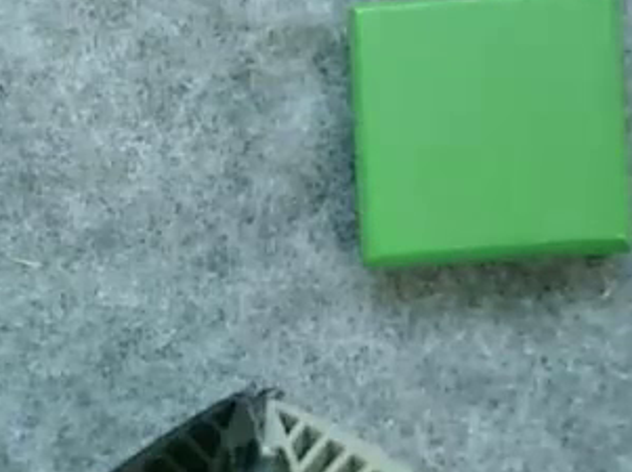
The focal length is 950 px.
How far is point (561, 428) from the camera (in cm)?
12.8
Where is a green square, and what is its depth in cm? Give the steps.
Location: (492, 122)
Edges: (354, 134), (624, 116)
Span in the image = sqrt((624 - 354)^2 + (134 - 116)^2) = 271 px
Actual span ≈ 3.4 cm
Distance from the camera = focal length * actual span / span in the image = 950 * 3.4 / 271 = 11.9 cm
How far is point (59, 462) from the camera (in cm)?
13.5
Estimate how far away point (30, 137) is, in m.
0.138
